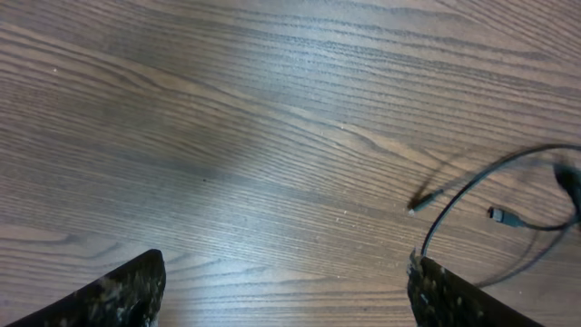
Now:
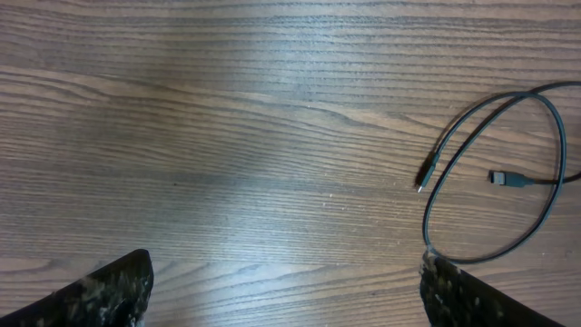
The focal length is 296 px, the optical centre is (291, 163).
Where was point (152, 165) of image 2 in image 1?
[186, 159]
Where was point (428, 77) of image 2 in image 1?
[451, 119]
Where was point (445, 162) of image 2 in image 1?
[451, 196]
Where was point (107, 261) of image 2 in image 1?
[123, 243]
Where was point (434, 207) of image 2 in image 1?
[434, 236]
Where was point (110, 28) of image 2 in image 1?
[176, 26]
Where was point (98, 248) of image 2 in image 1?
[117, 230]
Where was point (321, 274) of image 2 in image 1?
[322, 284]
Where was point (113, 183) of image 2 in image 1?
[146, 170]
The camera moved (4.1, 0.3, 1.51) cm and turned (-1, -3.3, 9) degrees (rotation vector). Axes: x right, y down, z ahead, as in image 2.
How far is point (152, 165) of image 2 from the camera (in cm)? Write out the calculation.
In image 1: (186, 159)
Lens distortion: small
With the camera's turn undone = (186, 159) rotated by (1, 3.3, -9) degrees = (205, 169)
Parallax in x = 205 - 152 = 53 px
Pixels from centre = 205 - 291 = -86 px
Depth = (focal length * move right - pixels from centre * move ahead) / parallax = (296 * 4.1 - (-86) * 1.51) / 53 = (1213.6 - (-129.86)) / 53 = 1343.46 / 53 = 25.3 cm
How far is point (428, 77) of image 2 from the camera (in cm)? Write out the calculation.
In image 1: (451, 119)
Lens distortion: small
With the camera's turn undone = (451, 119) rotated by (1, 3.3, -9) degrees = (465, 85)
Parallax in x = 465 - 428 = 37 px
Pixels from centre = 465 - 291 = 174 px
Depth = (focal length * move right - pixels from centre * move ahead) / parallax = (296 * 4.1 - 174 * 1.51) / 37 = (1213.6 - 262.74) / 37 = 950.86 / 37 = 25.7 cm
